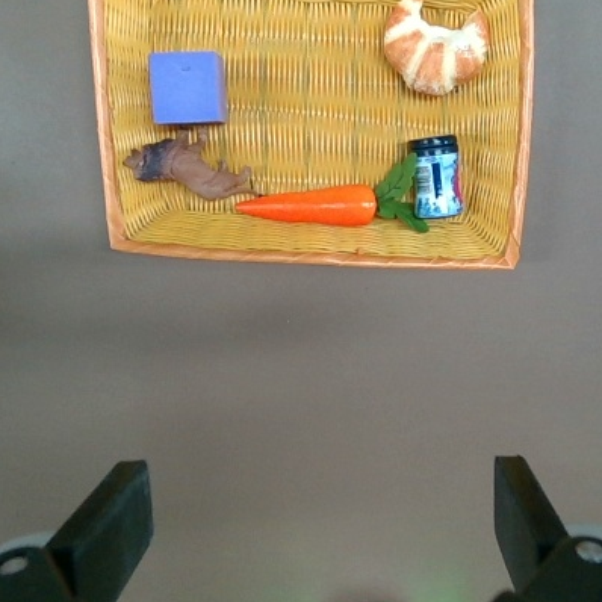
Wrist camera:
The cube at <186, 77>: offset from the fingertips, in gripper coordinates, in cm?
left by 14.4 cm / up by 17.5 cm / forward by 38.5 cm
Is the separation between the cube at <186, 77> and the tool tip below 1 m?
yes
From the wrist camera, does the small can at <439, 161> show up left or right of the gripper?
right
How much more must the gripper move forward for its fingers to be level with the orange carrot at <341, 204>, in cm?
around 42.6 cm
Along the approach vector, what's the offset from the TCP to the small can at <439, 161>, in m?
around 0.411 m
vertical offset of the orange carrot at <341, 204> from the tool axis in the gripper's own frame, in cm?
up by 5.9 cm
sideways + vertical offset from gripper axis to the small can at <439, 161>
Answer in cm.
right by 8.8 cm / up by 10.1 cm
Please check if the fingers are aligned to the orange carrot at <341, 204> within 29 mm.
no
